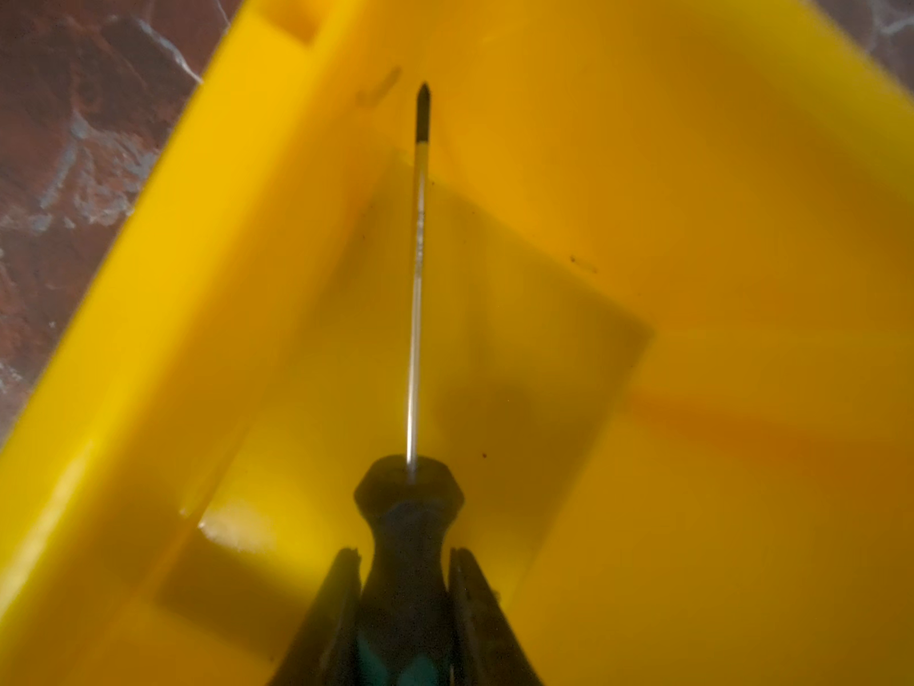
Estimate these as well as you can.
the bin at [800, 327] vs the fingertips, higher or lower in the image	higher
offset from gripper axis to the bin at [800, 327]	right by 0.085m; up by 0.054m
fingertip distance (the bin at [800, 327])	0.101m
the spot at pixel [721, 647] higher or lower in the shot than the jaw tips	lower
